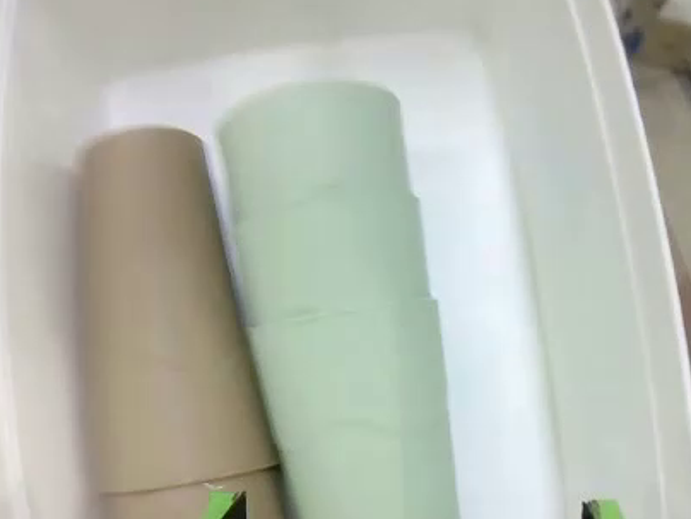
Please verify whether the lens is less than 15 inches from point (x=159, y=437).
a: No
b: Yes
b: Yes
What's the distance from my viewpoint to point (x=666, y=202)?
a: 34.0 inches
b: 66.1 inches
b: 66.1 inches
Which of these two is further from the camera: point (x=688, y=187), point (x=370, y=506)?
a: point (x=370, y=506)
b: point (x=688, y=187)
b: point (x=688, y=187)
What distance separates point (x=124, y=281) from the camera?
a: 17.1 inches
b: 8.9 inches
b: 8.9 inches
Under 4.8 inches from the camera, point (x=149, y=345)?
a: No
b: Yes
a: No
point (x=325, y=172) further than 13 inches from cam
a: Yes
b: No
b: No
